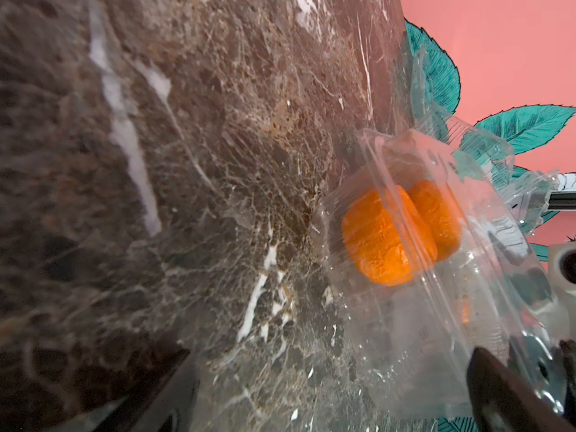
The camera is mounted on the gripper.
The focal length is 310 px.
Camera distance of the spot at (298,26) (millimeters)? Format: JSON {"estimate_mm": 159}
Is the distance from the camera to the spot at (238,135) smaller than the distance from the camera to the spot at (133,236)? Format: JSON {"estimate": false}
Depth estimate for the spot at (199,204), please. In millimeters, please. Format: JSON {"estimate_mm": 107}
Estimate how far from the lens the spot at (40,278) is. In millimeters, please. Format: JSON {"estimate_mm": 74}
